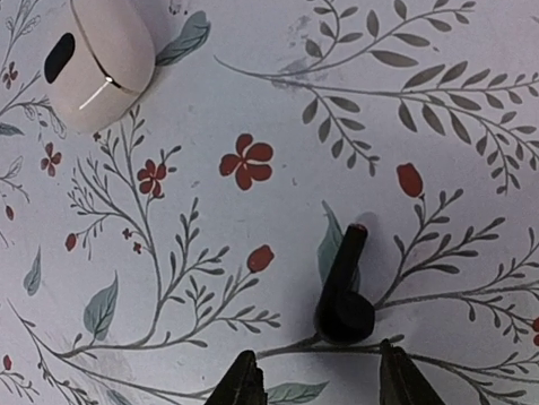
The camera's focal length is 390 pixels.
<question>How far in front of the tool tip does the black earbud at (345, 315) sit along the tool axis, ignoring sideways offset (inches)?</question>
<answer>Roughly 0.4 in ahead of the tips.</answer>
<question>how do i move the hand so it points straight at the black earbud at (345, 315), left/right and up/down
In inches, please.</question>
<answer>Just 0.3 in right and 0.3 in up.</answer>
